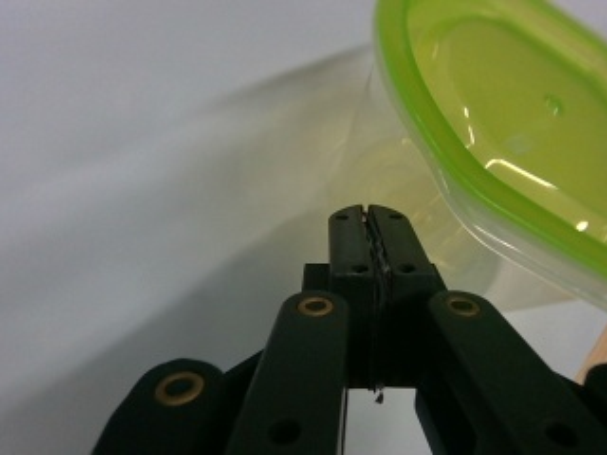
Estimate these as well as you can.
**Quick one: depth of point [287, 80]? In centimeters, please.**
Looks like 16.2 cm.

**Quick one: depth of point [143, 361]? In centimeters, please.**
Looks like 10.8 cm.

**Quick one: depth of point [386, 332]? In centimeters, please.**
Looks like 7.8 cm.

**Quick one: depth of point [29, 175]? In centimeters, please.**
Looks like 11.9 cm.

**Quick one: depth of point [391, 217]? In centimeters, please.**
Looks like 10.0 cm.

